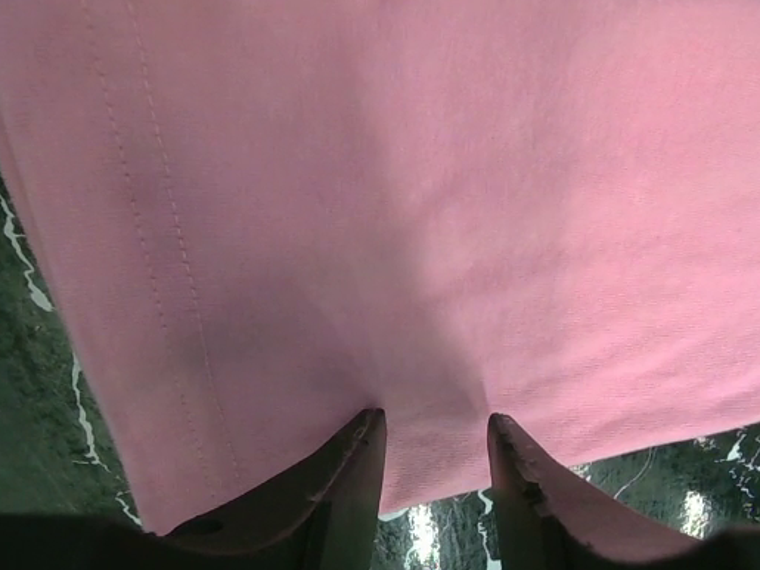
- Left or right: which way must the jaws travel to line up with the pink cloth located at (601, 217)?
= right
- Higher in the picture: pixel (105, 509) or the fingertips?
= the fingertips
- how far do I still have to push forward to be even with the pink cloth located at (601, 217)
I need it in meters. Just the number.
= 0.04
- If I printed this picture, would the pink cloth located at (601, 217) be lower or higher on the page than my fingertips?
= higher
